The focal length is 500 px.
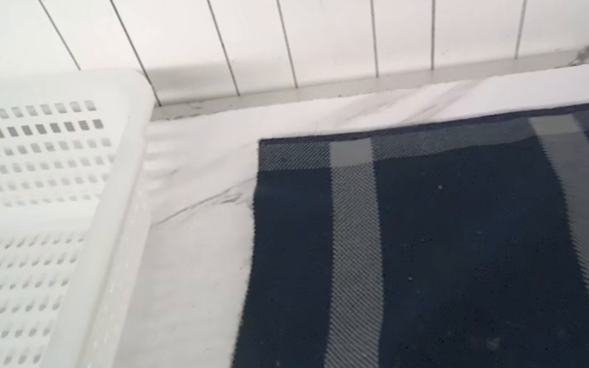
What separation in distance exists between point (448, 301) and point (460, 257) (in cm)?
2.8

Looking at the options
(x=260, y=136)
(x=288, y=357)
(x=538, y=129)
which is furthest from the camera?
(x=260, y=136)

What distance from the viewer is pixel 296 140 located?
0.381 metres

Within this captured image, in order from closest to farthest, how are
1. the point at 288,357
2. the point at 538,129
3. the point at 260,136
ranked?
the point at 288,357, the point at 538,129, the point at 260,136

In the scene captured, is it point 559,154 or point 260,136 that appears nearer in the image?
point 559,154

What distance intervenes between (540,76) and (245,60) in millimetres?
262

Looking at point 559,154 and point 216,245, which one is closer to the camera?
point 559,154

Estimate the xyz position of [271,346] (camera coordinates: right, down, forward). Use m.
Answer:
(-0.012, 0.084, 0.299)

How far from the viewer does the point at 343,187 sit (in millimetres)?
350

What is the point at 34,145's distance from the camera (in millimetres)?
368

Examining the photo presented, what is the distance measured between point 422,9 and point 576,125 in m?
0.150

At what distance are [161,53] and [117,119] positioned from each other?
133mm

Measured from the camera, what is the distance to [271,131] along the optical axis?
0.426 metres

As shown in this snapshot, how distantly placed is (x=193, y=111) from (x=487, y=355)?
329mm

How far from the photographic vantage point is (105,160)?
367 mm

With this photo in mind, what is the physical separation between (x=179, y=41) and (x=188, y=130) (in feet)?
0.241

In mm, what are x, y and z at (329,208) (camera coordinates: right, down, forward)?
(25, 14, 344)

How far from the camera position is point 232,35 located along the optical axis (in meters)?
0.436

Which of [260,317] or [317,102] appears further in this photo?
[317,102]

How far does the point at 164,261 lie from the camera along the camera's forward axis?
37.5cm

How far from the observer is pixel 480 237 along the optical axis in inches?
12.04

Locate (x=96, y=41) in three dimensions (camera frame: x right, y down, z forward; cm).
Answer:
(-17.4, -11.9, 45.0)

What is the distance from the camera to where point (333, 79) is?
464 millimetres
